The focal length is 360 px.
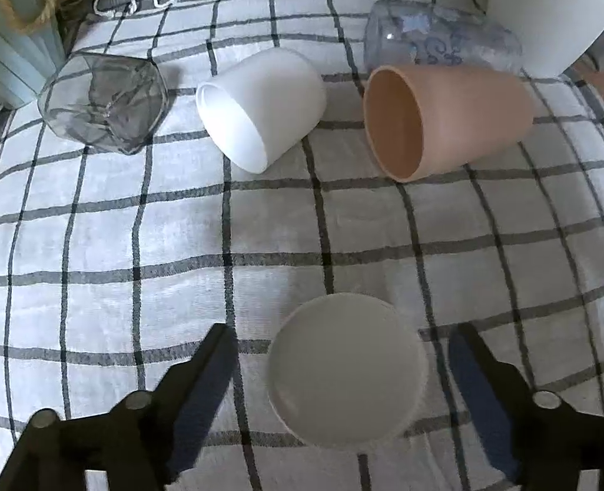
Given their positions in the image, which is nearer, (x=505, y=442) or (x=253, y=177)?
(x=505, y=442)

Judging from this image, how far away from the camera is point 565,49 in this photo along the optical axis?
245 mm

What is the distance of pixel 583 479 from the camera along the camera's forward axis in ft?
0.479

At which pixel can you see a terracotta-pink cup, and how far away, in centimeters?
[449,121], 17.9 centimeters

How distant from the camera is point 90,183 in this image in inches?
9.38

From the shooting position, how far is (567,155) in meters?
0.242

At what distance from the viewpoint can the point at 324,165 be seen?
238 mm

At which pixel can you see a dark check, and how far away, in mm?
(135, 269), 213 mm

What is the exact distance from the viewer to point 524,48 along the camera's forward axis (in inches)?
10.59

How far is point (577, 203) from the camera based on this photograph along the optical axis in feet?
0.735

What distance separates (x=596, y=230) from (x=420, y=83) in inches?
7.39

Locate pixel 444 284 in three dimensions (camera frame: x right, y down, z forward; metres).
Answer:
(0.085, 0.024, 0.205)

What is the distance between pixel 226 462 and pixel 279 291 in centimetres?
10.4

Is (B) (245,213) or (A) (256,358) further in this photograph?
(B) (245,213)

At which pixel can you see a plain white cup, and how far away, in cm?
(261, 108), 18.7 cm

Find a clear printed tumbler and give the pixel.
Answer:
(437, 38)

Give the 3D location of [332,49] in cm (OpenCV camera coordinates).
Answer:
(2.3, -17.2, 28.3)

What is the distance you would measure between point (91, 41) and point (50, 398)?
0.361m

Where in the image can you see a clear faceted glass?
(102,103)

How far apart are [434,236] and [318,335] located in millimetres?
139

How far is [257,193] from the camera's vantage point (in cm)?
23.0

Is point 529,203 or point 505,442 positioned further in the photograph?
point 529,203
